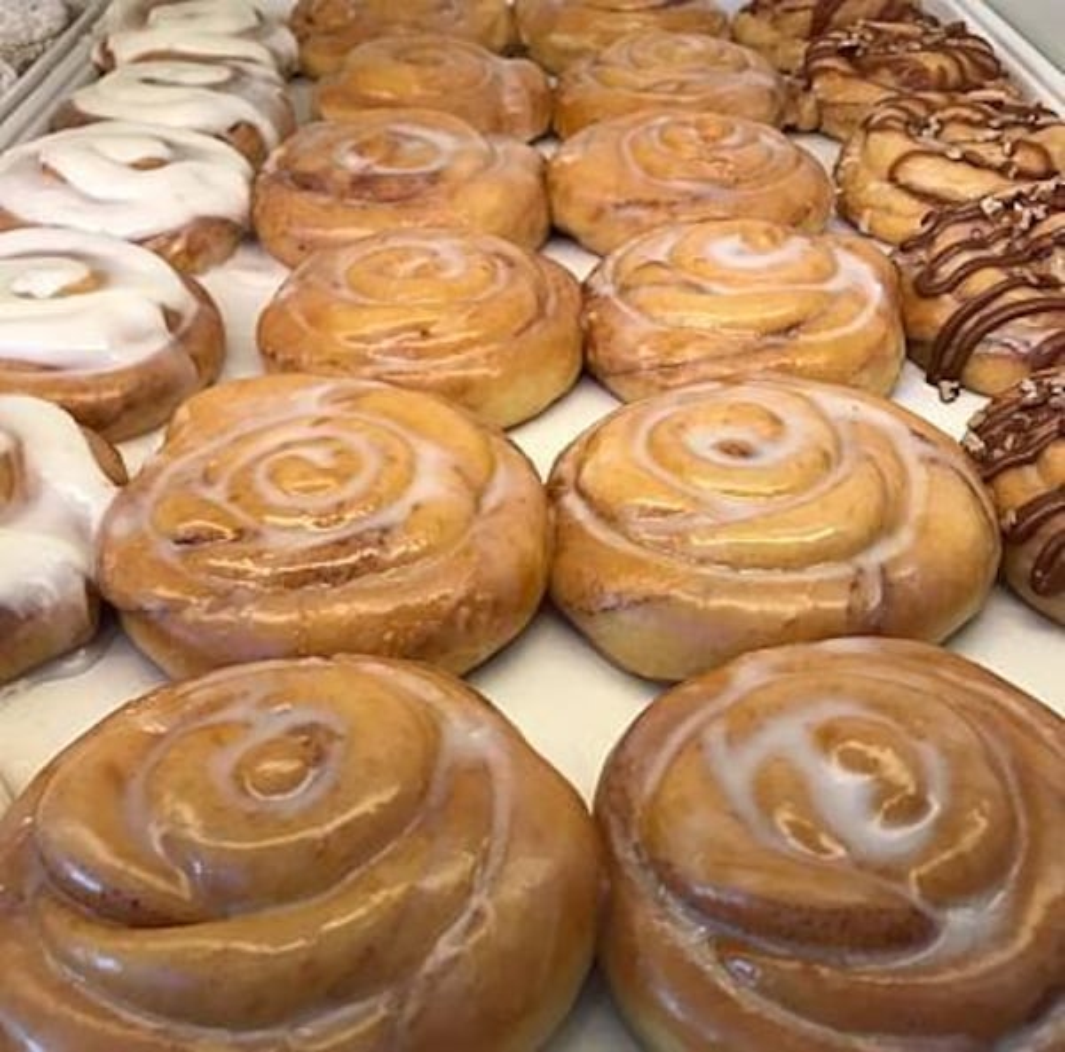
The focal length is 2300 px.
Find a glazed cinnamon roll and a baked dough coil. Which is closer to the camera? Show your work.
Glazed cinnamon roll: at (838, 859), depth ≈ 48.1 cm
Baked dough coil: at (765, 526), depth ≈ 57.1 cm
Comparison: 48.1 < 57.1
Answer: glazed cinnamon roll
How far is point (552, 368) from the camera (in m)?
0.673
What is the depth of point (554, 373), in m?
0.675
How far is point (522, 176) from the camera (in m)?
0.759
